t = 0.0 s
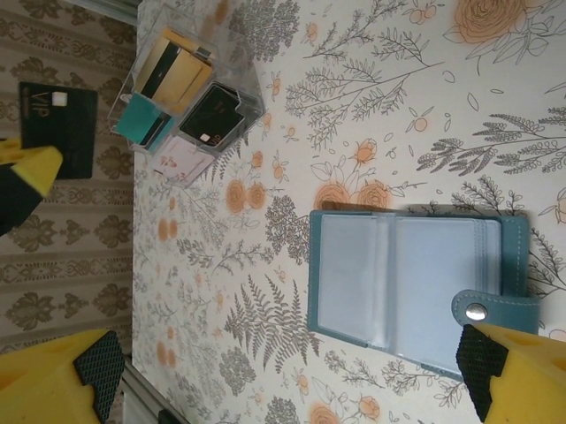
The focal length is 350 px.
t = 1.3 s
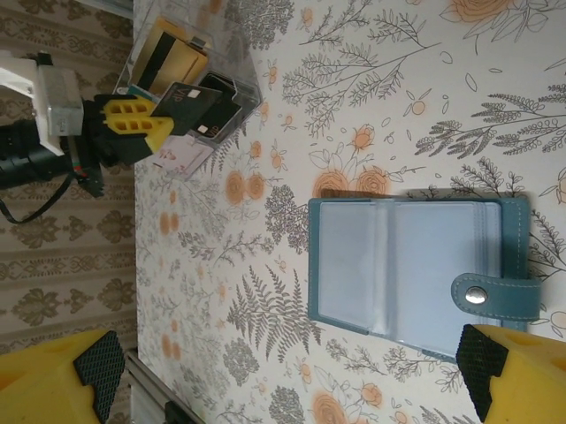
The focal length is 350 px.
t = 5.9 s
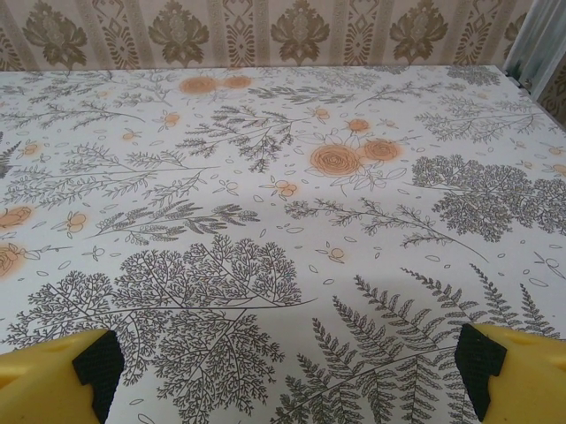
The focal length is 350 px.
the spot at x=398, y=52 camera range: 17 inches
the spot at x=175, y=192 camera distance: 10 inches
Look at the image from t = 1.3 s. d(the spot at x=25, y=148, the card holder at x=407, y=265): 13 inches
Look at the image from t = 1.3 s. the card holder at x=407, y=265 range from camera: 9 inches
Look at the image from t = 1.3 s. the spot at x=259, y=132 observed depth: 14 inches
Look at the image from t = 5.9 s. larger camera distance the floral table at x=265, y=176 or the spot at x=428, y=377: the floral table at x=265, y=176
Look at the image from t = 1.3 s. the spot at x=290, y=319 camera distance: 13 inches
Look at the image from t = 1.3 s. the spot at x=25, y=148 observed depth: 12 inches
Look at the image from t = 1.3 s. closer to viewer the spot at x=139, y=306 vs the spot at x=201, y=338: the spot at x=201, y=338
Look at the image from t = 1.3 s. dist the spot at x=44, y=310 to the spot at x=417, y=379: 26 inches
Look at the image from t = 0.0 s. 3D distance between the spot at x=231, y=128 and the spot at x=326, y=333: 9 inches
